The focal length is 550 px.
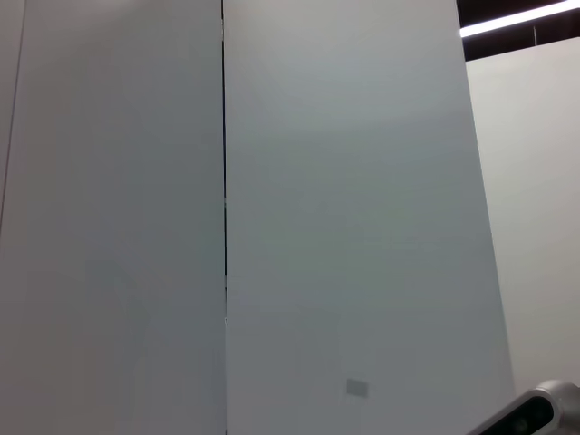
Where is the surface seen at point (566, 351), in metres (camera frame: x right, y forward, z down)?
(1.020, 2.012, 0.474)

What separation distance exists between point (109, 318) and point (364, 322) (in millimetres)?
335

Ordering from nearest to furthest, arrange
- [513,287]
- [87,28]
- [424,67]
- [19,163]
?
[19,163] → [87,28] → [424,67] → [513,287]

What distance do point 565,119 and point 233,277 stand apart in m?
1.961

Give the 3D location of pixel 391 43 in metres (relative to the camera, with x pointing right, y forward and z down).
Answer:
(0.164, 0.851, -0.270)

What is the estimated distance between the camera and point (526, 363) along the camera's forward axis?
205.0 centimetres

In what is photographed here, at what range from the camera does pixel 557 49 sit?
2.390 metres

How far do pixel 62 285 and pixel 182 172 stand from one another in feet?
0.889

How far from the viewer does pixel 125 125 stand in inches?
27.35

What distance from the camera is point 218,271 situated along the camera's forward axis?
82.6cm

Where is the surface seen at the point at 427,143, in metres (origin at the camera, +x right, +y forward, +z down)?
(0.204, 0.790, -0.109)

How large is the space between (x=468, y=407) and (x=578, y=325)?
1584 mm

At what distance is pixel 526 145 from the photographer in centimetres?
230.2

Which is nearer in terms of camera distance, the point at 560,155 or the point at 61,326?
the point at 61,326

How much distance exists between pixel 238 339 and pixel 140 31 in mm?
453

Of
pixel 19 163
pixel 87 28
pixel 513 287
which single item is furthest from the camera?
pixel 513 287

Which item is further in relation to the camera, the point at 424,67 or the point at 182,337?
the point at 424,67

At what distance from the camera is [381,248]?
77.2cm

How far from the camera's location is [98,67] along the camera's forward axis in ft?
2.187

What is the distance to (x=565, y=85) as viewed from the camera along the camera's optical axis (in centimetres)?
232.8

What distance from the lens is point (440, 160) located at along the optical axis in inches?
30.55

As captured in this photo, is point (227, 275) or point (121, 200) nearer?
point (121, 200)

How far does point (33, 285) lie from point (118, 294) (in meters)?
0.113
